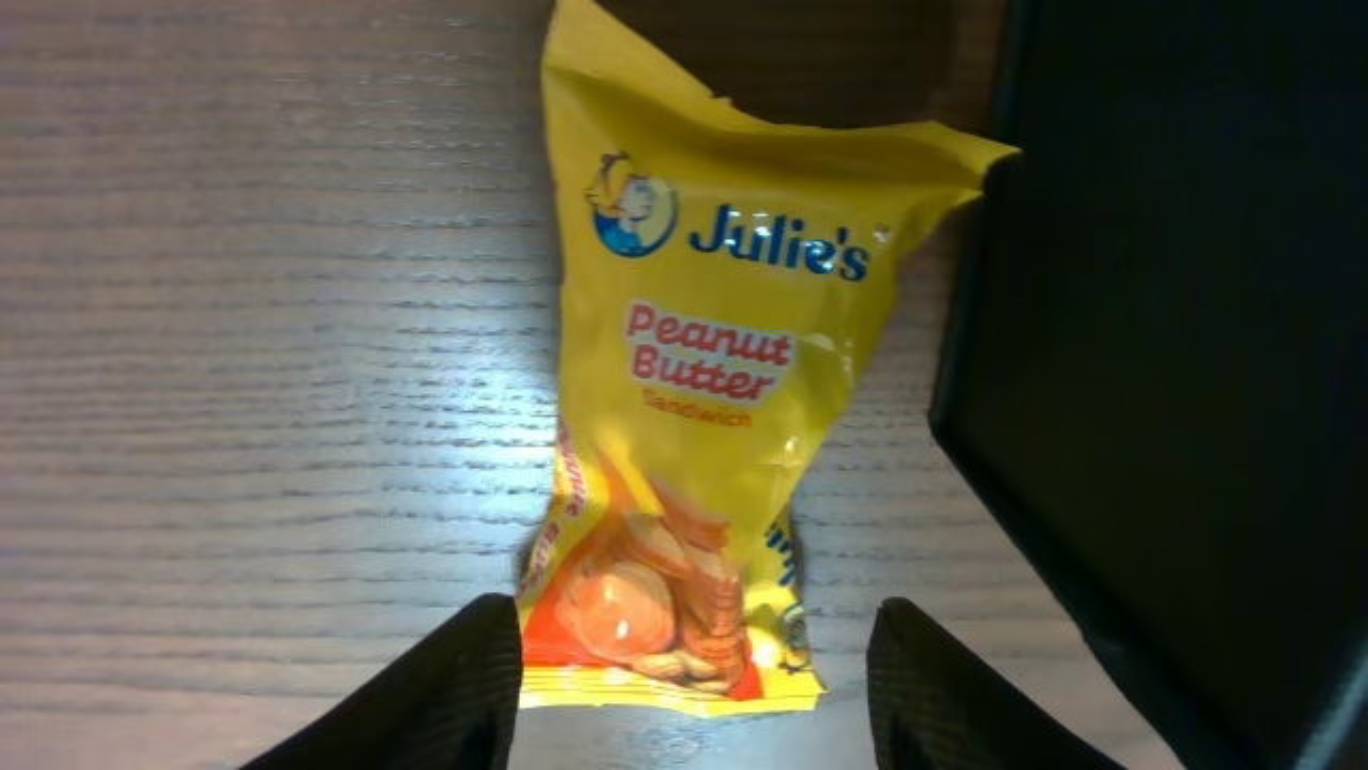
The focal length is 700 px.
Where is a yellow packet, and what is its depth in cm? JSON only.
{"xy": [742, 221], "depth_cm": 9.2}
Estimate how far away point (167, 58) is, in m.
0.106
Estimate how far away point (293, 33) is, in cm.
10.5
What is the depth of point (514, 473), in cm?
13.5
